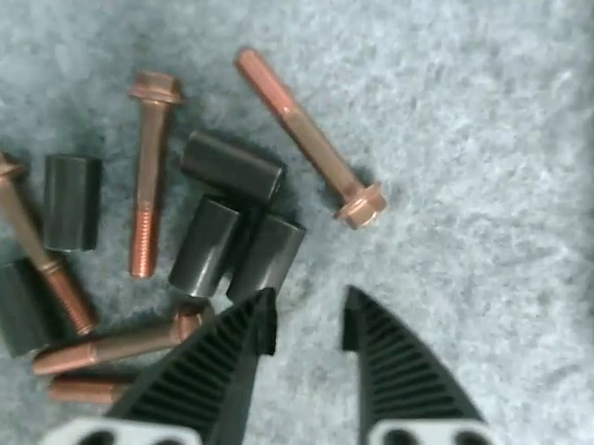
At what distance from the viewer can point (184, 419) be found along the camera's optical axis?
80 millimetres

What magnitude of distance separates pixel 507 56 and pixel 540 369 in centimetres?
11.3

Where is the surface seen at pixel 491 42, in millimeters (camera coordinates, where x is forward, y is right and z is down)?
(147, 64, -63)

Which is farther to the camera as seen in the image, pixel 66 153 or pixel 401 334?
pixel 66 153

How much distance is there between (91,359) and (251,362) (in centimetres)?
8.1

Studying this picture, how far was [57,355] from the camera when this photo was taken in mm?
158

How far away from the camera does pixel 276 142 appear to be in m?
0.154

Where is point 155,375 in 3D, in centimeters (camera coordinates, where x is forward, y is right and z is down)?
(8.8, -3.2, 3.2)

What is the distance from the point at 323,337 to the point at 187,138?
0.090 meters

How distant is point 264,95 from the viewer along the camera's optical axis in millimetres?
148

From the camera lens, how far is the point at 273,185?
142 millimetres

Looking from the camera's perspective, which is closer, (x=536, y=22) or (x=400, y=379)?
(x=400, y=379)

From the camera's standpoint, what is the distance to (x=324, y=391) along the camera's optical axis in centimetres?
15.9

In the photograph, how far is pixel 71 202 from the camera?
14.7cm

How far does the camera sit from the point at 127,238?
161mm

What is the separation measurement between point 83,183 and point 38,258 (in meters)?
0.035

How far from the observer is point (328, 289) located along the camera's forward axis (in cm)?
15.6

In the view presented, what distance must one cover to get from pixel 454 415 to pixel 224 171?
0.331 ft

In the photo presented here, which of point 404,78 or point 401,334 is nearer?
point 401,334

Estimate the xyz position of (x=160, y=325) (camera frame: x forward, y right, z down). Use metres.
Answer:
(0.154, -0.054, 0.038)

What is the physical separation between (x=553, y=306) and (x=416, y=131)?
0.263 feet
